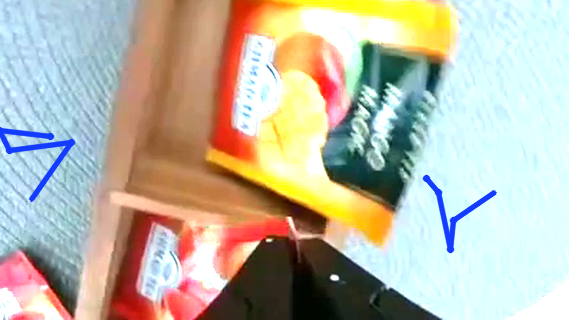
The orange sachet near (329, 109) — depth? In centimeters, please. 13.7
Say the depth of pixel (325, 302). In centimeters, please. 7.7
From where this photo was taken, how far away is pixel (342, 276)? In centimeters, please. 8.2
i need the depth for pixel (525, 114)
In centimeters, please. 20.8
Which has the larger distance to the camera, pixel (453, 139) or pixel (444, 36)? pixel (453, 139)
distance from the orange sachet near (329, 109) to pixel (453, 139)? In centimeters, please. 9.0
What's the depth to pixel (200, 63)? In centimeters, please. 16.5
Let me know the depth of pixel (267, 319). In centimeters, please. 6.6
